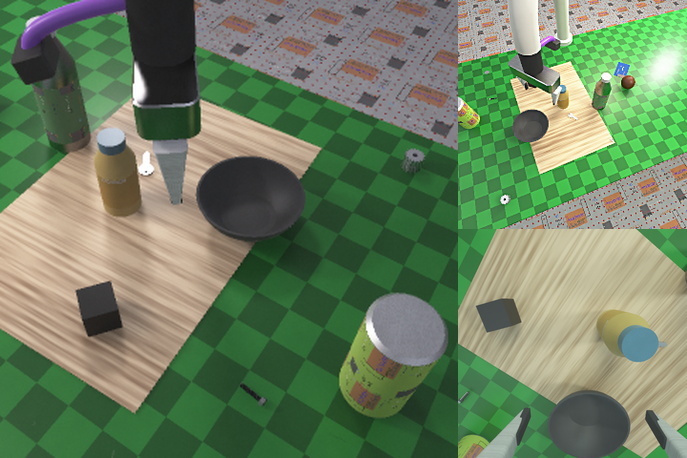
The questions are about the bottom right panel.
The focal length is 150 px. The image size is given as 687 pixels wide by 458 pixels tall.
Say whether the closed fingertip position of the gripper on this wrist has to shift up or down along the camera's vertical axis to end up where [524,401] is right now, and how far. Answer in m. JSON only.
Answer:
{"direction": "down", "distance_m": 0.039}

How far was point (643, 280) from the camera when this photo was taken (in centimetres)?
20.7

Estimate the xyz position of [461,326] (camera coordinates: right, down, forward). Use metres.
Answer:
(-0.174, -0.026, 0.235)

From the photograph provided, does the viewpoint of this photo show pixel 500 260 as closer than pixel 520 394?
Yes

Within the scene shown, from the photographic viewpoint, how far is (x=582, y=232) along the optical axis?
19.4 cm

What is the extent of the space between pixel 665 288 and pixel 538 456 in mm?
382

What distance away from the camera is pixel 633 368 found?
0.801 feet

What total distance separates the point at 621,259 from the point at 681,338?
0.15 meters

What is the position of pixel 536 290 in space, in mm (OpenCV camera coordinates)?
(-52, -77, 216)

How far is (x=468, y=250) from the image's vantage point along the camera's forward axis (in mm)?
206

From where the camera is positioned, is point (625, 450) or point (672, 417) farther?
point (625, 450)

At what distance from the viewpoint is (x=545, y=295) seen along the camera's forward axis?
0.22 meters

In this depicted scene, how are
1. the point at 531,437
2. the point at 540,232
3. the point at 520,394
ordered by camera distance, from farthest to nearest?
the point at 531,437, the point at 520,394, the point at 540,232

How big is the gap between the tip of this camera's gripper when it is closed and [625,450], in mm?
230

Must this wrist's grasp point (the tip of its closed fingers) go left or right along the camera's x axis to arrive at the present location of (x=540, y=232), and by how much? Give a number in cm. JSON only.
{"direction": "left", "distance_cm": 5.6}

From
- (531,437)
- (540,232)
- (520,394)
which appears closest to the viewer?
(540,232)

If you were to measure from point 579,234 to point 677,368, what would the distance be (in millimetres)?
247

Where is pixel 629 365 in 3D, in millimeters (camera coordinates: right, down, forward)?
(92, 36, 243)

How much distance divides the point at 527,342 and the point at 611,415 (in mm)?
187

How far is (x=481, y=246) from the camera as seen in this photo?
204 mm

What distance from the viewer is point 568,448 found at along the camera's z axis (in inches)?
9.77

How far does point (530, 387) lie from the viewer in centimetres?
26.0

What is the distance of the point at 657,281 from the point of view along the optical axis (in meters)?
0.21

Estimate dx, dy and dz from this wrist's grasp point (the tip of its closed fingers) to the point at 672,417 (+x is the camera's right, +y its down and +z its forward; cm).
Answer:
(16.6, 6.6, 12.6)

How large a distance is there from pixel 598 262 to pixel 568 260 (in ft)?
0.13

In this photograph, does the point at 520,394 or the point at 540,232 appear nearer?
the point at 540,232
